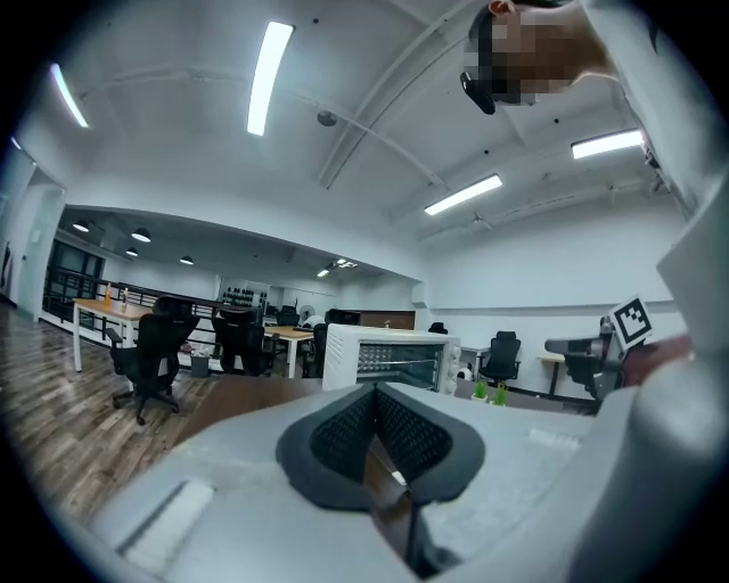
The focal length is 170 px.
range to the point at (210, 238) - 11 feet.
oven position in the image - (390, 358)
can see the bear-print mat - No.
